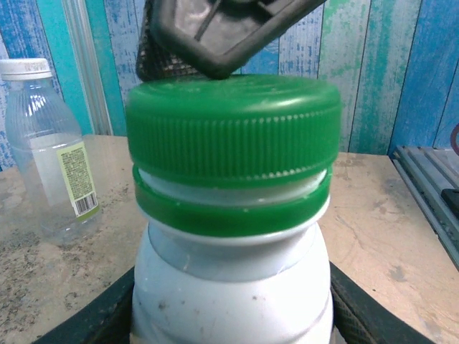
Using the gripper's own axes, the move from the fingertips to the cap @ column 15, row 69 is 19.6 cm left, 4.2 cm up and 19.3 cm forward.
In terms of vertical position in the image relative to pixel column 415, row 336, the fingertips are further up.
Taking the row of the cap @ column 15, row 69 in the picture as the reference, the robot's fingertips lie below it.
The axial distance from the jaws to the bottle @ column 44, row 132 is 18.9 cm.
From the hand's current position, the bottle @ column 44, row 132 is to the left.
